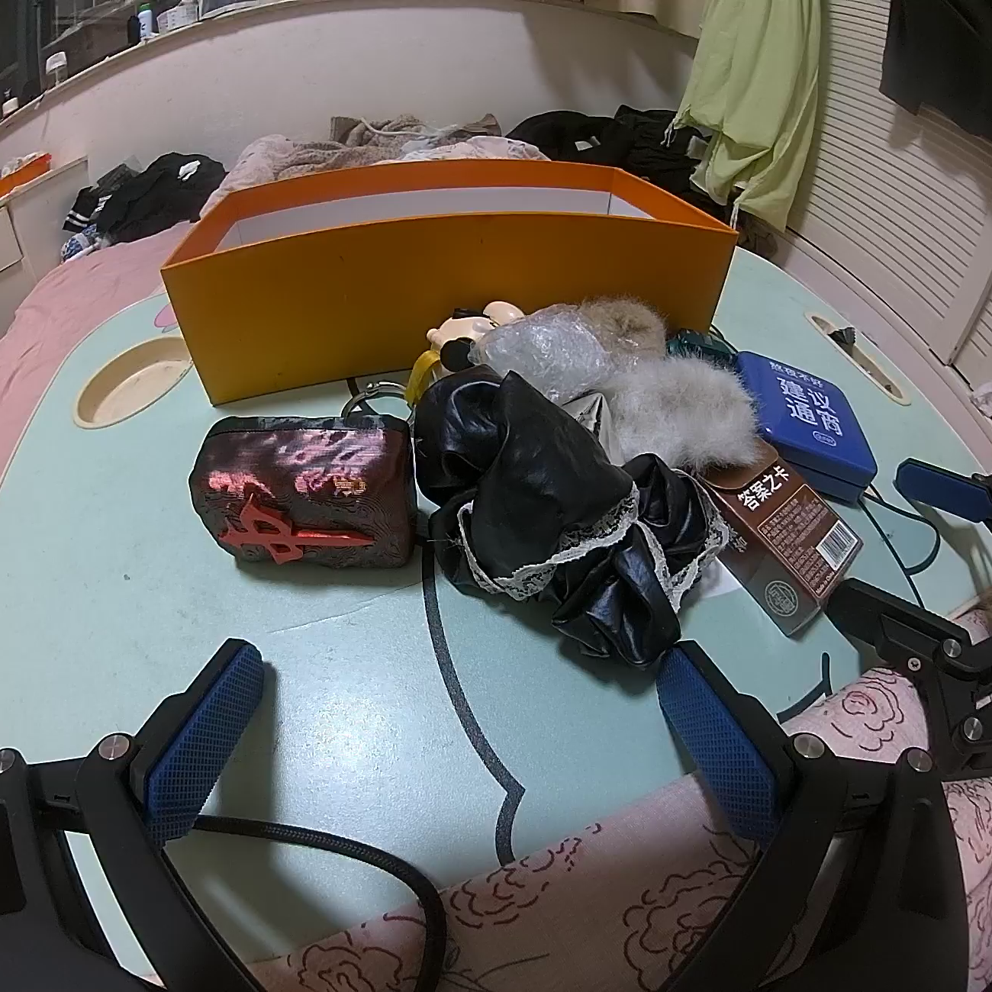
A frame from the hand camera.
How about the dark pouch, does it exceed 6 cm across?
no
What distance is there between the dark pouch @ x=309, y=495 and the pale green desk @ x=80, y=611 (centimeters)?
10.2
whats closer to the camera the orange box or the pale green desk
pale green desk
